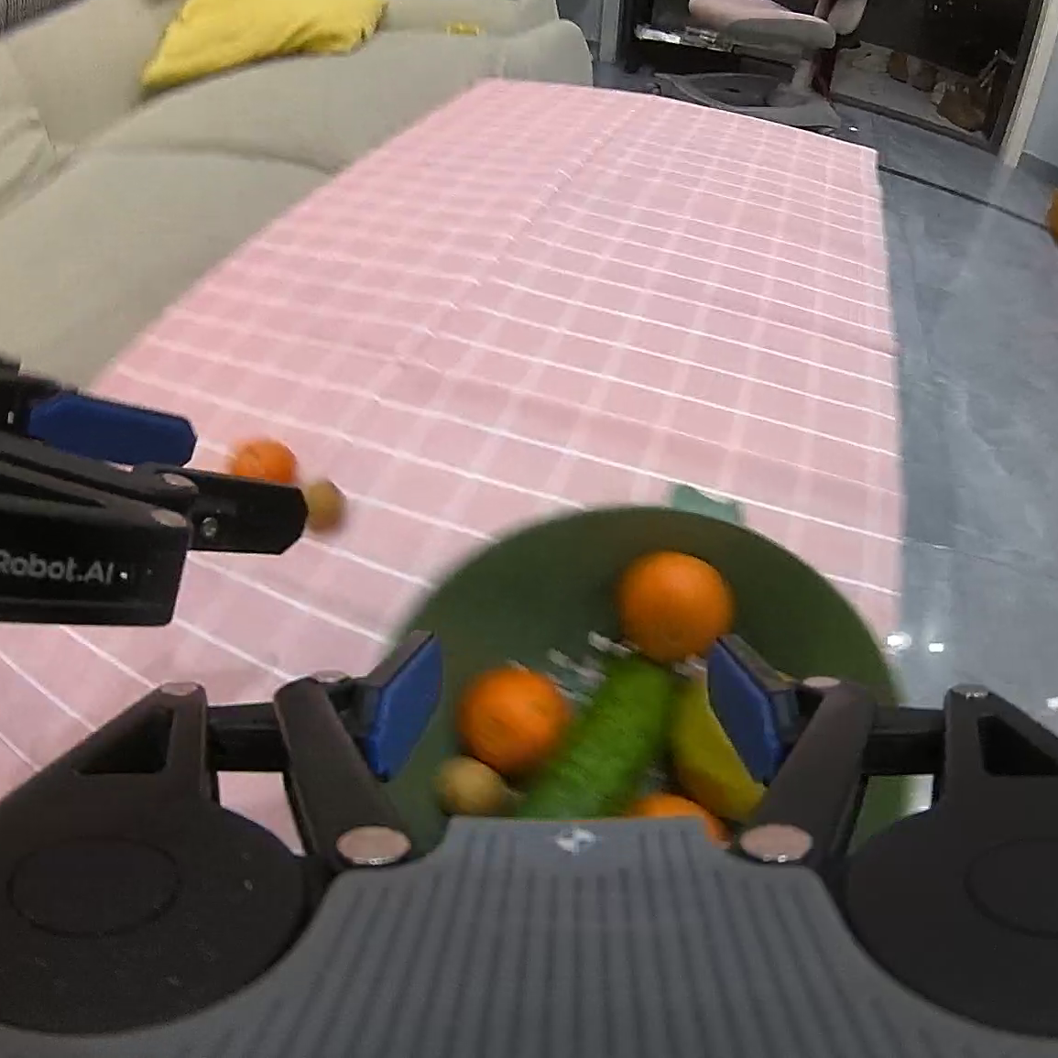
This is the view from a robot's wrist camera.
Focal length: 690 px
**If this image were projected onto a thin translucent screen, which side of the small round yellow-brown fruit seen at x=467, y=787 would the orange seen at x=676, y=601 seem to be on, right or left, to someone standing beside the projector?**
right

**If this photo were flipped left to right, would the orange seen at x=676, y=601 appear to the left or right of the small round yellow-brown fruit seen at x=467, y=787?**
left

